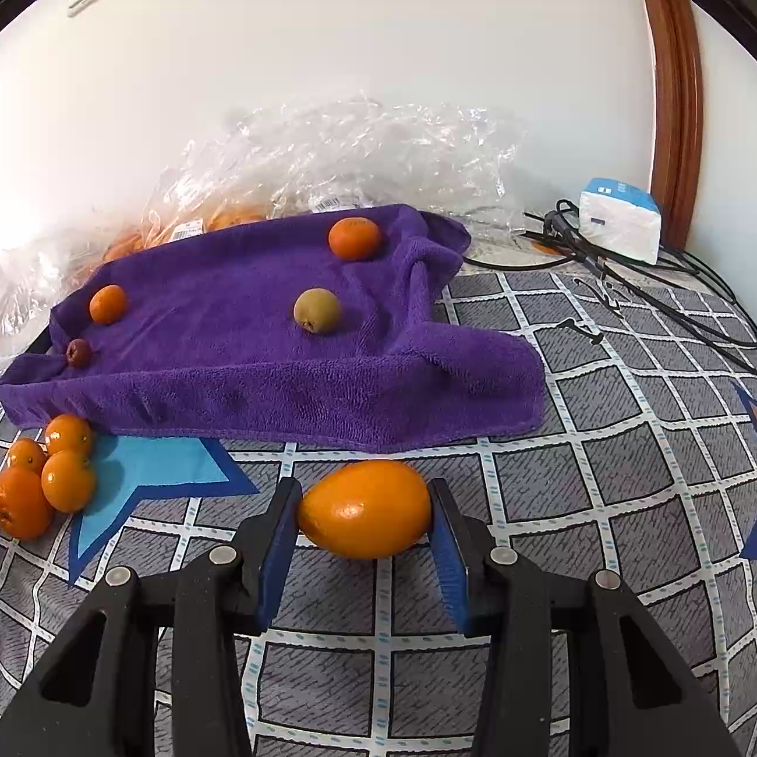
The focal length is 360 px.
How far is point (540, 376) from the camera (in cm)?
14.4
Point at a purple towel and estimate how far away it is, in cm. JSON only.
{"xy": [250, 348], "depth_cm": 20.6}
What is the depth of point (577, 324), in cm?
18.5
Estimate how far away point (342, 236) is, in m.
0.258
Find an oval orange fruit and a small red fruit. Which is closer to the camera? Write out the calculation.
Oval orange fruit: at (364, 508), depth ≈ 9.4 cm
Small red fruit: at (78, 352), depth ≈ 21.4 cm
Depths: 9.4 < 21.4
Closer: oval orange fruit
